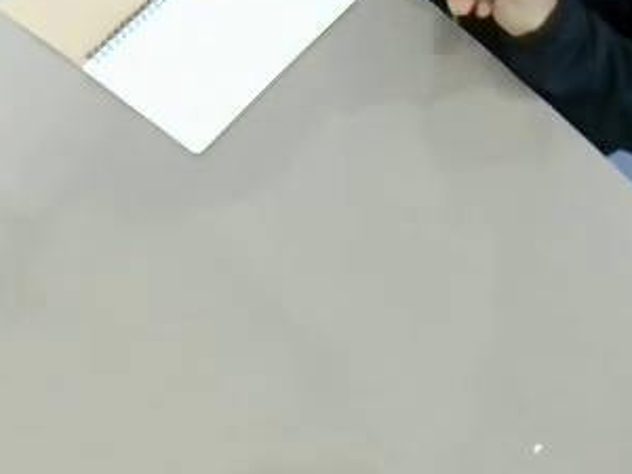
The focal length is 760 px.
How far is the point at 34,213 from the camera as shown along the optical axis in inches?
23.66

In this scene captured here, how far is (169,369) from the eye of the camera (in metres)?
0.553

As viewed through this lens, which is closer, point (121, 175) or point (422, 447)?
point (422, 447)

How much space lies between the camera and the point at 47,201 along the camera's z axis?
1.984 feet

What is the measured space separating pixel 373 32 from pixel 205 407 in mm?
352

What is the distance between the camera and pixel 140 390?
54.7 centimetres

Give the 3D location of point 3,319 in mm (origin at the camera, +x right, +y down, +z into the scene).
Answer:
(-247, 60, 568)

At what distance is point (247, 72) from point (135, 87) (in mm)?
97

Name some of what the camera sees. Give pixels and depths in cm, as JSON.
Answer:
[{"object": "notebook", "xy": [182, 3], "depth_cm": 67.4}]

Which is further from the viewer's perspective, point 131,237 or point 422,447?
point 131,237

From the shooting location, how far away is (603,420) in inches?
20.98

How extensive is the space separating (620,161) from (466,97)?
114.2cm

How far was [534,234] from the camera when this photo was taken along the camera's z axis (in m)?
0.589

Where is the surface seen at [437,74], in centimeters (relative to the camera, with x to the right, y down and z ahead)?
(10.2, -14.0, 64.4)

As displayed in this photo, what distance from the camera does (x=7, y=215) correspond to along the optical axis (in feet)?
1.972

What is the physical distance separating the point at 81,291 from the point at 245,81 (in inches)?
8.72

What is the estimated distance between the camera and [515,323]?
0.562 m

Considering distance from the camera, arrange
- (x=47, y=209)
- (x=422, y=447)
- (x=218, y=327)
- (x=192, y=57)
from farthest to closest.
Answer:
1. (x=192, y=57)
2. (x=47, y=209)
3. (x=218, y=327)
4. (x=422, y=447)
